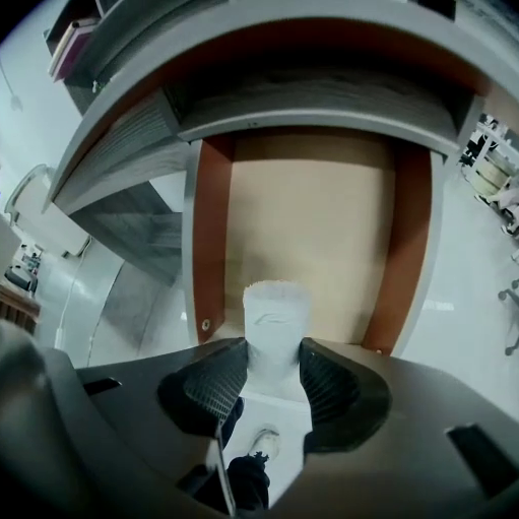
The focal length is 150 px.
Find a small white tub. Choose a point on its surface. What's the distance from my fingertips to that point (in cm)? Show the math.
Where the fingertips would meet: pixel (269, 334), depth ≈ 10.7 cm
Small white tub: pixel (275, 322), depth ≈ 8.8 cm
Forward = object depth - fingertip depth = 8.8 - 10.7 = -1.9 cm
Right of the fingertips ≈ 0.5 cm
Down from the fingertips ≈ -1.7 cm
Straight-line distance = √(forward² + right² + down²) = √((-1.9)² + 0.5² + (-1.7)²) = 2.6 cm
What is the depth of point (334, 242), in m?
0.143
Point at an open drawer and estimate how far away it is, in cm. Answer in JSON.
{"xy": [310, 222], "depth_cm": 14.3}
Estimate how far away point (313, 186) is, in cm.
13.5
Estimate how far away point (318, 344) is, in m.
0.089
